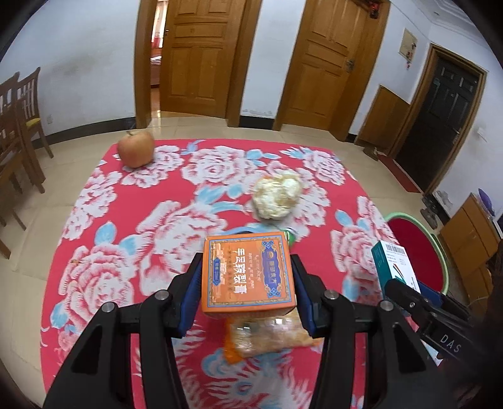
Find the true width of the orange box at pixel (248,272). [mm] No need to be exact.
46 mm.

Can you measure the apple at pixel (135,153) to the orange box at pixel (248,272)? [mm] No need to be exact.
280 mm.

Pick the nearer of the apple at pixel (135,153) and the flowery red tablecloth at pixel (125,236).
The flowery red tablecloth.

